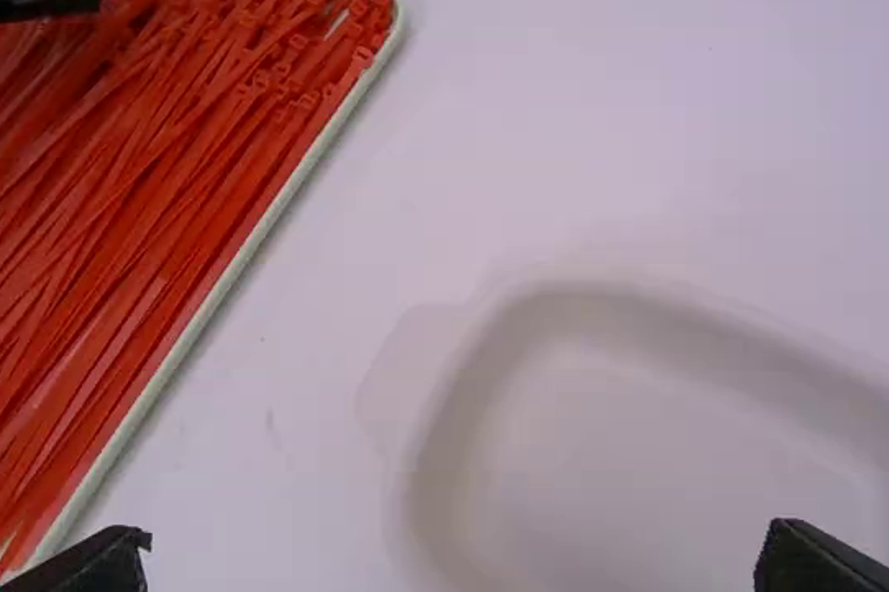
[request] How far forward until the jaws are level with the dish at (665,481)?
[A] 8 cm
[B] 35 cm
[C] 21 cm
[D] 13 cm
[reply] D
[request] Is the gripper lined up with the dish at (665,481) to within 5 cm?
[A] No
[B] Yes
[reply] A
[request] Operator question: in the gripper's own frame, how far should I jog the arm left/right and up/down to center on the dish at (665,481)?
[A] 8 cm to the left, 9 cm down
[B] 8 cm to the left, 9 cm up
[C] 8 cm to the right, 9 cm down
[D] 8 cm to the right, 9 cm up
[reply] C
